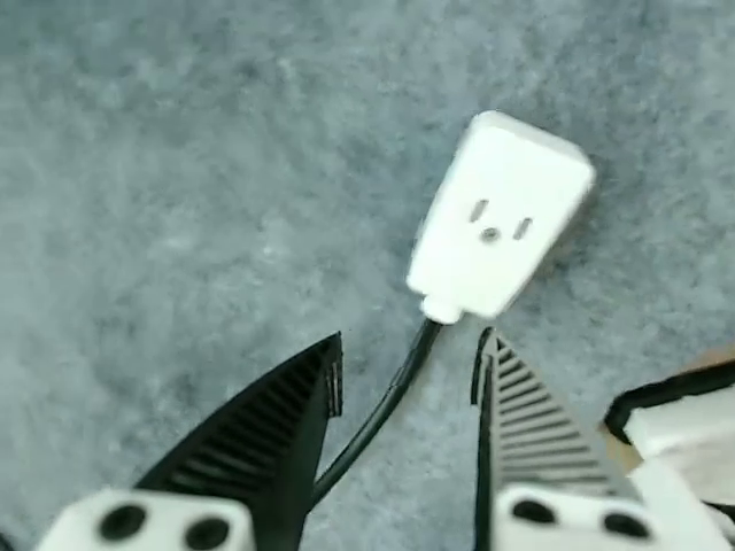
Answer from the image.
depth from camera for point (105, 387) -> Its depth is about 18.0 centimetres.
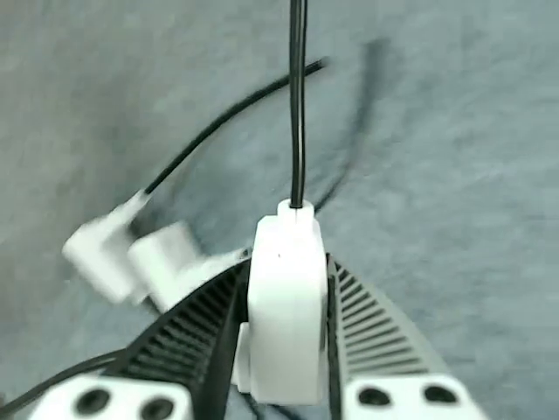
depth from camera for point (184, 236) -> Its depth is about 22.6 centimetres.
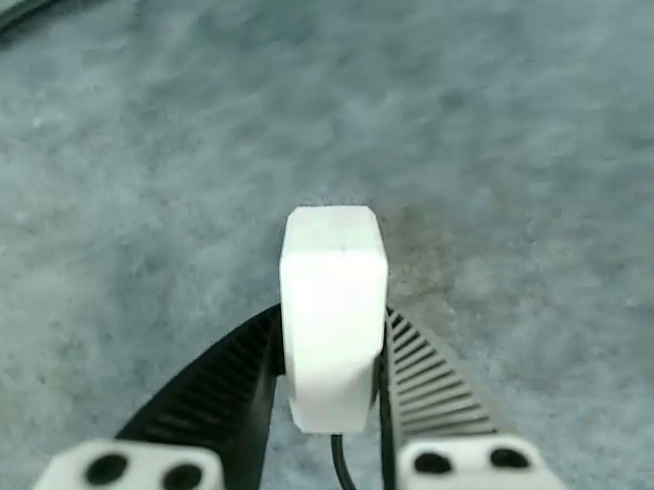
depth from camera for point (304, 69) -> Its depth is about 11.3 centimetres.
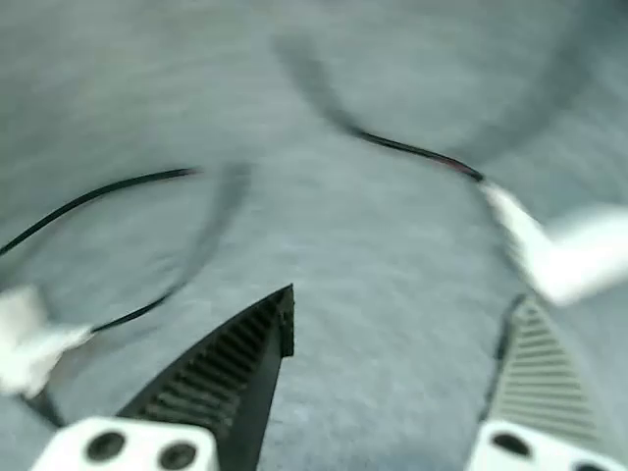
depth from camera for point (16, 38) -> Its depth is about 22.3 centimetres.
